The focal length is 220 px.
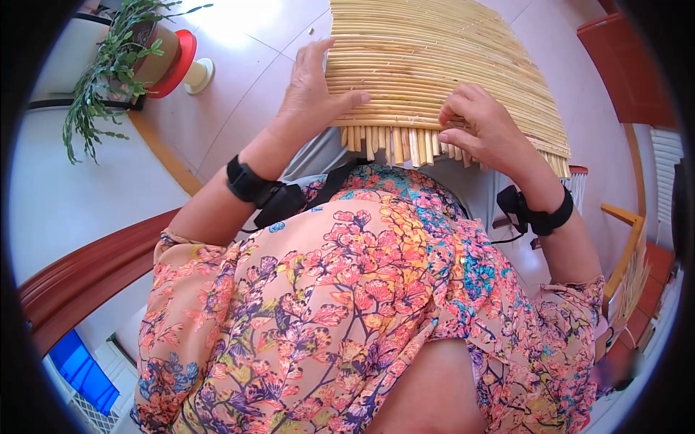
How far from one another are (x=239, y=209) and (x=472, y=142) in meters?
0.27

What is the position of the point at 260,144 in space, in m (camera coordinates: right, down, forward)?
(-0.095, -0.075, 0.216)

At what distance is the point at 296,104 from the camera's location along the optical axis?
204mm

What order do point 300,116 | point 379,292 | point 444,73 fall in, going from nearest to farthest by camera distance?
point 379,292
point 300,116
point 444,73

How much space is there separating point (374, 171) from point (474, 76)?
0.22 m

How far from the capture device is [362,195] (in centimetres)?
24.7

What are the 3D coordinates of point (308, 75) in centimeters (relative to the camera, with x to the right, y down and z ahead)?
(-4.3, -14.7, 20.0)

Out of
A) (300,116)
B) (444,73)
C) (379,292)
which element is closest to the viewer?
(379,292)

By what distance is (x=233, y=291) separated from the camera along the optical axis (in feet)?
0.47

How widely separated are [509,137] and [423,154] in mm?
114

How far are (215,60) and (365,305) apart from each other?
142.7cm

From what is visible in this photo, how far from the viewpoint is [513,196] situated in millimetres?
231

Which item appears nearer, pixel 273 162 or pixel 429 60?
pixel 273 162

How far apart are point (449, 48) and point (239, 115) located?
772mm

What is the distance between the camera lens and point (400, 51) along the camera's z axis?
0.25 m

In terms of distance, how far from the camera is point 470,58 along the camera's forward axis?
9.83 inches

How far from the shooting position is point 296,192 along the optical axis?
0.25m

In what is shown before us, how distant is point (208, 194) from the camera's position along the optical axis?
221mm

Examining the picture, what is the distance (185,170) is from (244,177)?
845 mm

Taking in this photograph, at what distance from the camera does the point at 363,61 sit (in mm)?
254

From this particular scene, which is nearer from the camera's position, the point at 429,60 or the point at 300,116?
the point at 300,116

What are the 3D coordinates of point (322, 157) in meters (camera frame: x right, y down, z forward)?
(-0.042, -0.089, 0.340)

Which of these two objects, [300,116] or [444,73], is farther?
[444,73]
